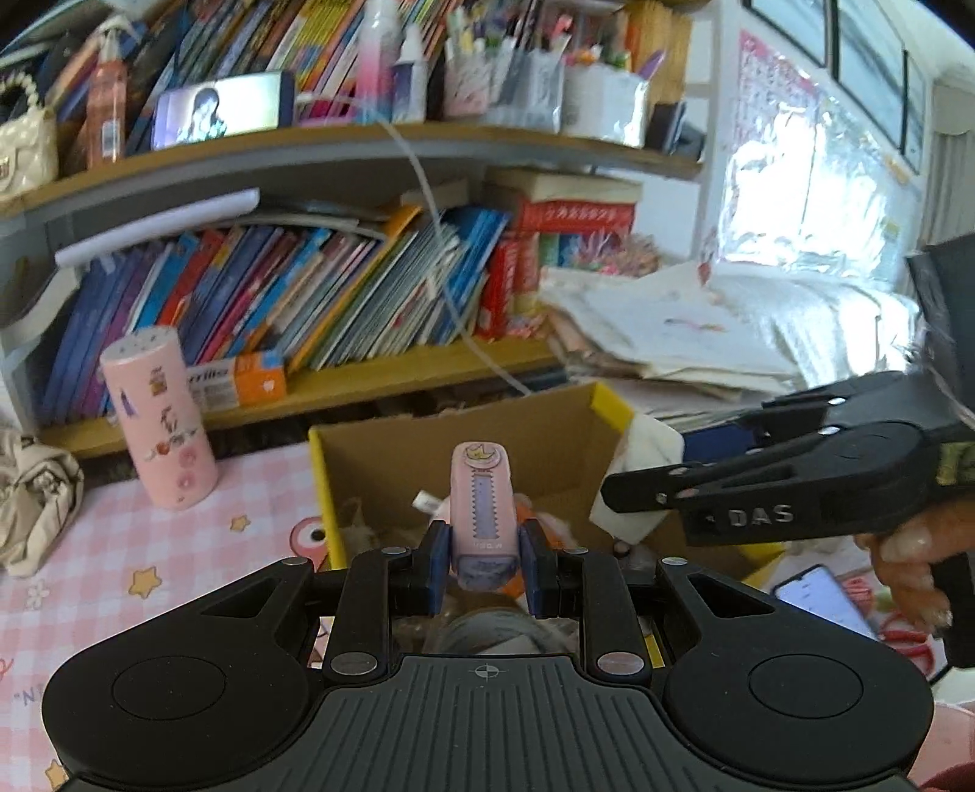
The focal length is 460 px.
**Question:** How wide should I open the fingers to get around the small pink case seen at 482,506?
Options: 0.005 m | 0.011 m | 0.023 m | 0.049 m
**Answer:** 0.023 m

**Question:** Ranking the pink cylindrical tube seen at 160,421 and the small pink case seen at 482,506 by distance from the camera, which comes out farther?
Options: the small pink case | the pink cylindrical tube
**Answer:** the pink cylindrical tube

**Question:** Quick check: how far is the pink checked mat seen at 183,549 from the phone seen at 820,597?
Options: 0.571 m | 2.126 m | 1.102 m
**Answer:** 0.571 m

